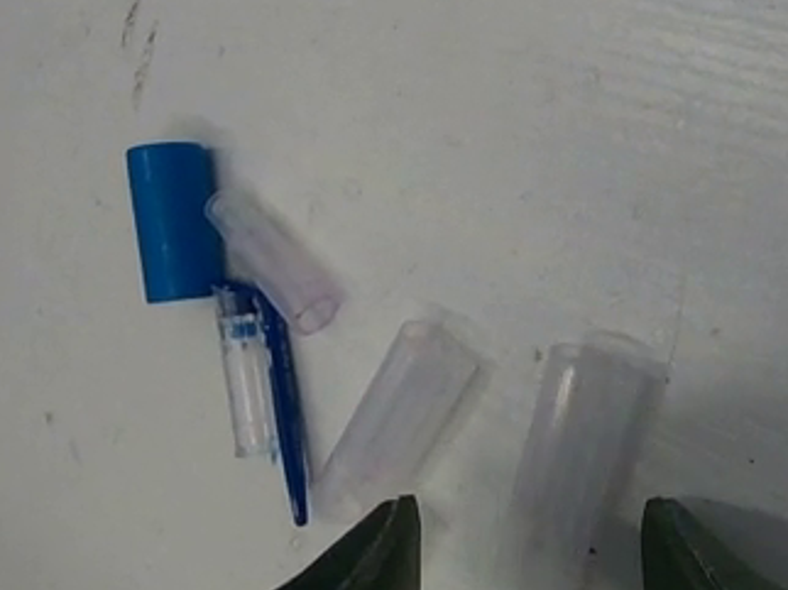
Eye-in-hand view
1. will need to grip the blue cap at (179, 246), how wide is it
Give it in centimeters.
about 1.3 centimeters
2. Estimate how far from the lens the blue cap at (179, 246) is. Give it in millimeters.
about 186 millimeters
